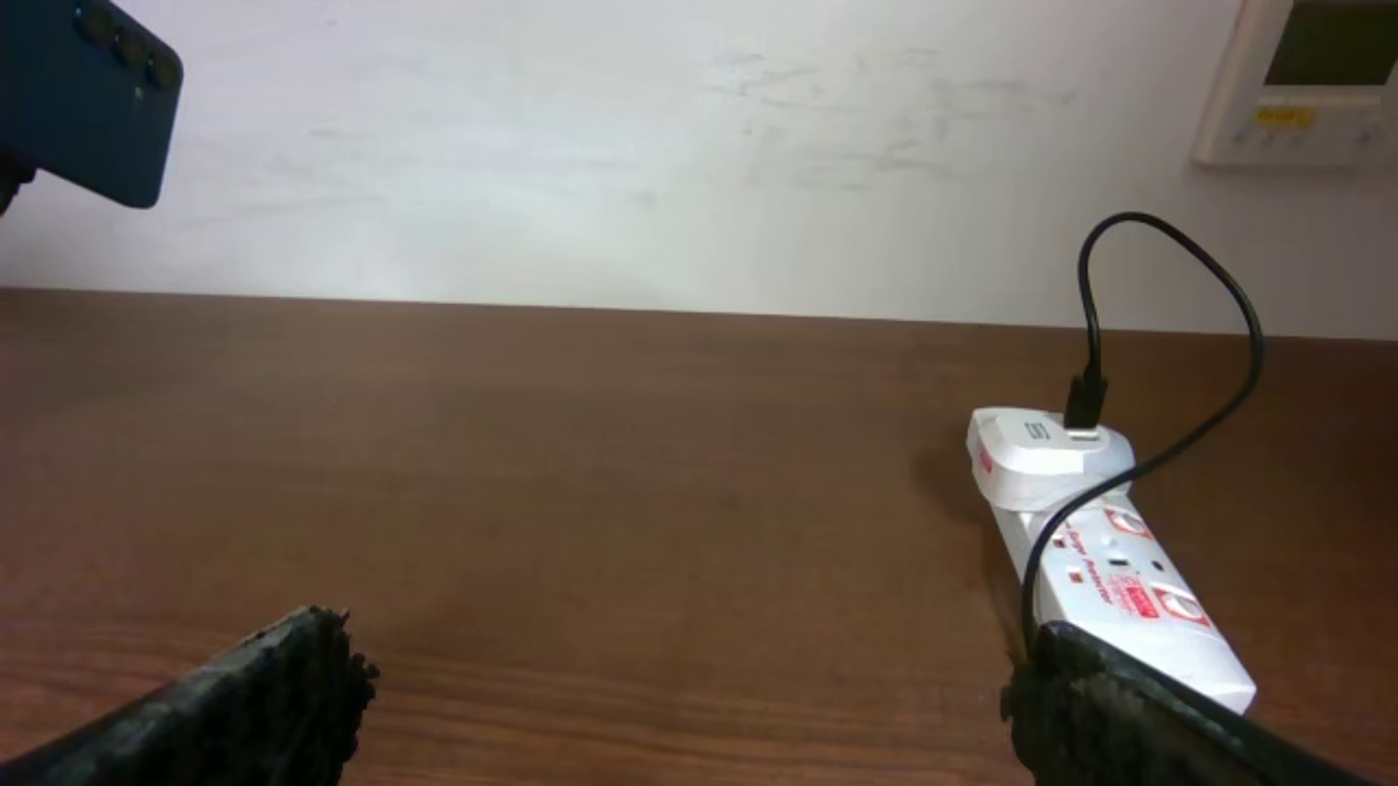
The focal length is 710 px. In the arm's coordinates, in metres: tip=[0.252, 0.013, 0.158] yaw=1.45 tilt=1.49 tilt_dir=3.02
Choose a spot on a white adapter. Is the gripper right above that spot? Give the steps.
White adapter: pixel (1115, 588)
Where the gripper would land: below the image
Offset right in the image ≈ 0.179 m
Offset up in the image ≈ 0.158 m
Image right, in the arm's axes = (cos(yaw), sin(yaw)) = (cos(1.45), sin(1.45)) = (0.121, 0.993)
Image up, in the arm's axes = (-sin(yaw), cos(yaw)) = (-0.993, 0.121)
Move = offset right * image right + offset up * image up = 0.179 * (0.121, 0.993) + 0.158 * (-0.993, 0.121) = (-0.135, 0.197) m
Goal = tip + move = (0.252, 0.013) + (-0.135, 0.197) = (0.117, 0.210) m
Distance to move = sqrt((-0.135)^2 + 0.197^2) = 0.239 m
Lined up (within 0.02 m)? 0.239 >= 0.02, so no
